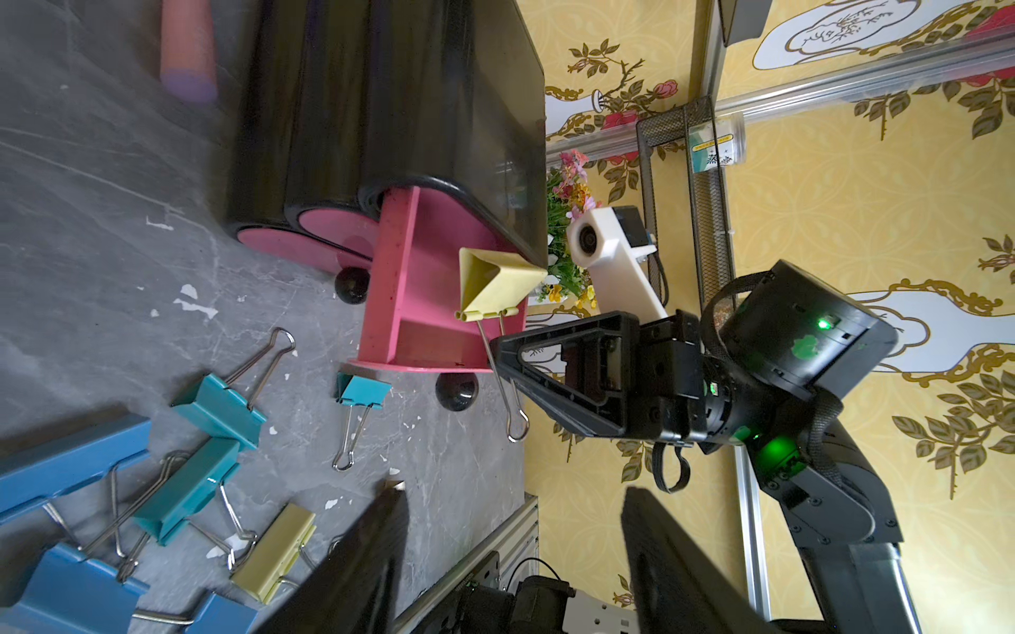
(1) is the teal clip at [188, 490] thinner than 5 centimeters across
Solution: yes
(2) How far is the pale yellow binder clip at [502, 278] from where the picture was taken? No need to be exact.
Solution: 18 centimeters or so.
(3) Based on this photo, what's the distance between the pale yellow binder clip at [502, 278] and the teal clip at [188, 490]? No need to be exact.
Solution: 21 centimeters
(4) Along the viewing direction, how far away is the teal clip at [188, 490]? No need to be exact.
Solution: Looks like 20 centimeters.
